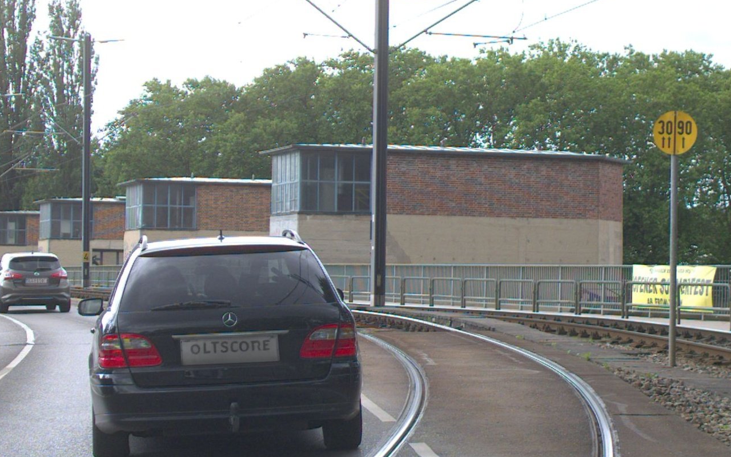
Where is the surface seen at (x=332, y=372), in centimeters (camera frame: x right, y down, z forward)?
(-19, 82, 1130)

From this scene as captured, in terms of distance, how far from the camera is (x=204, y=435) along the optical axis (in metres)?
11.1

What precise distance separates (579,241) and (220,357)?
6377cm

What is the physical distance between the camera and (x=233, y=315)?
36.8 ft

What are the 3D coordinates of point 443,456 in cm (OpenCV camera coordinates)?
(55, 158, 1367)

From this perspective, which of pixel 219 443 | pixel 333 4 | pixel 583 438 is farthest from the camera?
pixel 333 4

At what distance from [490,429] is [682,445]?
2034mm

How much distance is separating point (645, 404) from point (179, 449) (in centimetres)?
723

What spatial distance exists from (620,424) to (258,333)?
528cm

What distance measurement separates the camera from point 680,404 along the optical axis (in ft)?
59.3

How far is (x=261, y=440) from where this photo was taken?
11078 mm

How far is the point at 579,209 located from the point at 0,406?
181ft

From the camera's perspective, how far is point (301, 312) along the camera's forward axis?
11582 mm

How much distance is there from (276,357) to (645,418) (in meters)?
5.80

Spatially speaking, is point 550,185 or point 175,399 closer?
point 175,399

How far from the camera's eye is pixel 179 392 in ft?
36.6

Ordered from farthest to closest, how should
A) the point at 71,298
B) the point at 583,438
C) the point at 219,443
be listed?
the point at 71,298
the point at 583,438
the point at 219,443

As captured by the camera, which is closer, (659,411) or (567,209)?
(659,411)

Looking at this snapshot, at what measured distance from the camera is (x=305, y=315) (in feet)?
37.2

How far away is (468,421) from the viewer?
52.5 feet

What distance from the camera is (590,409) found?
1695cm

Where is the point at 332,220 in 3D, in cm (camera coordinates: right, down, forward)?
(-119, -28, 7130)

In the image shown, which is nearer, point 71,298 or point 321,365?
point 321,365
